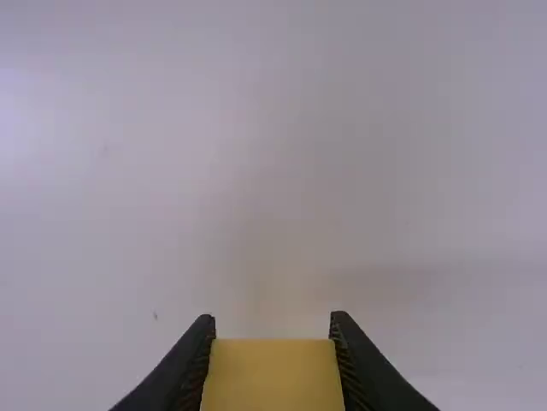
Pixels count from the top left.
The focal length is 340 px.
[request] If I'm looking through this camera, how far away is the point at (368,355)? A rough figure will do.
[reply] 0.07 m
[request] The point at (134,249) is how far from the camera? A rough figure will do.
[reply] 0.13 m
[request] Any idea how far the point at (350,264) is from the point at (432,394)? A rough figure will do.
[reply] 0.07 m
[request] Check whether the distance from the camera to the point at (502,307) exceeds 0.2 m.
[reply] no
[request] How far is the point at (432,394) from me, looking through this camera? A rough figure will do.
[reply] 0.14 m
[request] I want to know how far the point at (260,257) is from the camera. A rough figure will do.
[reply] 0.12 m
[request] Work out how far the point at (23,202) is from the camera's viewpoint. A rough figure will do.
[reply] 0.12 m
